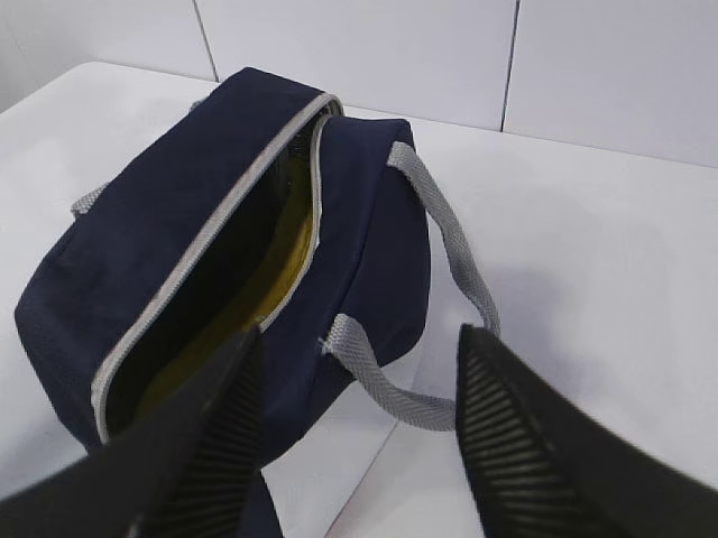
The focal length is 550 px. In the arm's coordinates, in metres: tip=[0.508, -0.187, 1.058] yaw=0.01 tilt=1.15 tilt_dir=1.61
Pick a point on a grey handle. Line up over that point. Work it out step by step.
Grey handle: pixel (449, 240)
Going straight down, the gripper lands: below the picture
Gap right in the picture ≈ 0.047 m
Gap up in the picture ≈ 0.149 m
Picture right, in the arm's axes = (cos(yaw), sin(yaw)) = (cos(0.01), sin(0.01)) = (1.000, 0.010)
Picture up, in the arm's axes = (-sin(yaw), cos(yaw)) = (-0.010, 1.000)
Move = gap right · picture right + gap up · picture up = 0.047 · (1.000, 0.010) + 0.149 · (-0.010, 1.000) = (0.046, 0.149) m
Target = tip + move = (0.508, -0.187) + (0.046, 0.149) = (0.554, -0.038) m
Length of the move = √(0.046² + 0.149²) = 0.156 m
Lined up already (within 0.02 m)? 0.156 ≥ 0.02, so no
